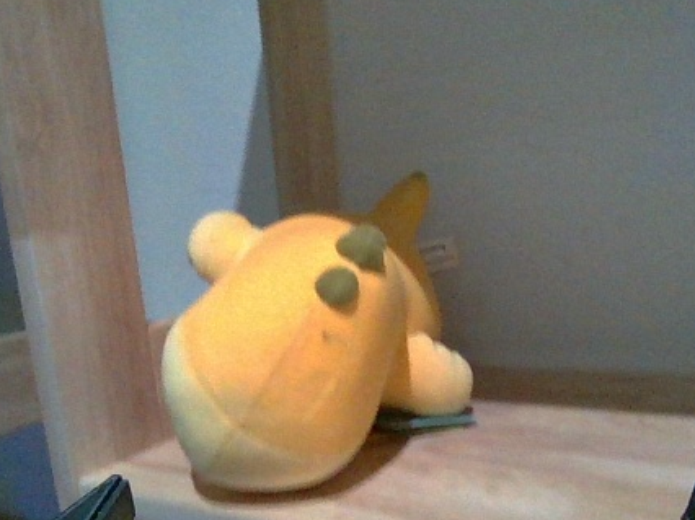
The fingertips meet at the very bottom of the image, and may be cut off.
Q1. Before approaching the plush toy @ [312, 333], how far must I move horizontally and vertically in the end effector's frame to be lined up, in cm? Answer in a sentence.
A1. To line the gripper up with the plush toy @ [312, 333] in its own frame, it should move 2.6 centimeters left and 5.5 centimeters down.

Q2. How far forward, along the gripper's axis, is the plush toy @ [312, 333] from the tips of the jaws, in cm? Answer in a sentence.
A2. Ignoring sideways offset, the plush toy @ [312, 333] is ahead of the fingertips along the gripper's pointing direction by 16.0 centimeters.

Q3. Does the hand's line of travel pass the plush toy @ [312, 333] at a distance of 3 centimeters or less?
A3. no

